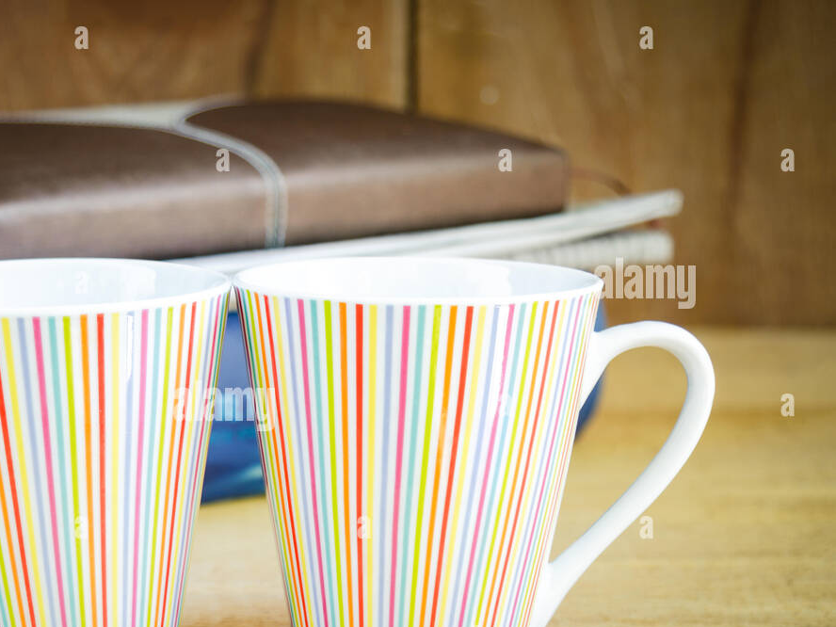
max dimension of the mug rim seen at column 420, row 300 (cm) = 9
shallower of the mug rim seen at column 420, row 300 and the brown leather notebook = mug rim
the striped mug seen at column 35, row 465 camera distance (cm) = 45
